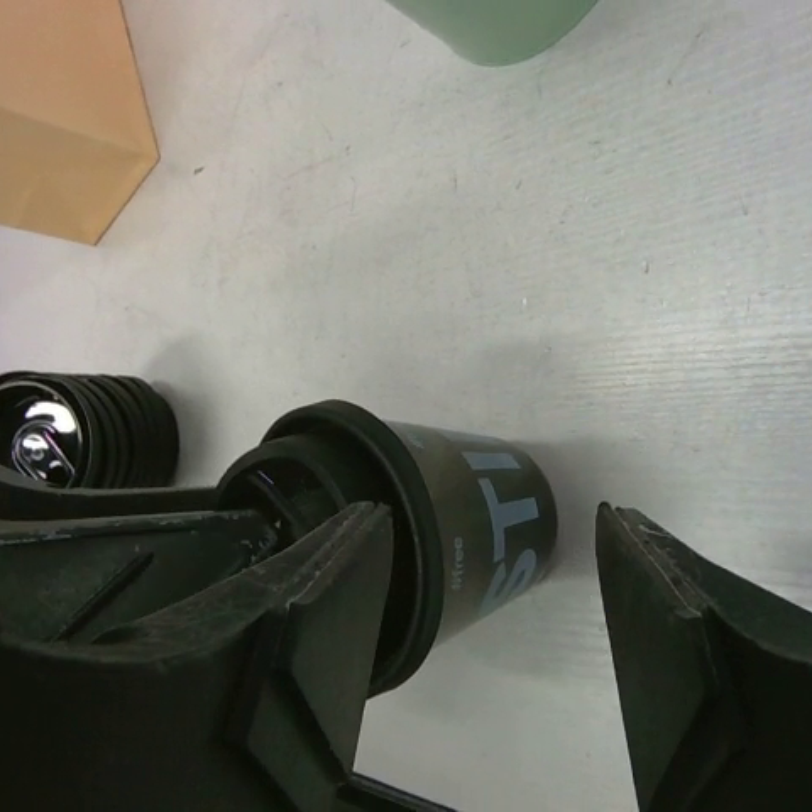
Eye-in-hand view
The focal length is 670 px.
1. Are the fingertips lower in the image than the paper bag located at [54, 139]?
yes
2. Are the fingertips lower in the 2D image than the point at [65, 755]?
no
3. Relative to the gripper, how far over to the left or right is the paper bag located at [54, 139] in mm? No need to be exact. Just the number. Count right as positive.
-280
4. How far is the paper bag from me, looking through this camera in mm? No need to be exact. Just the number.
424
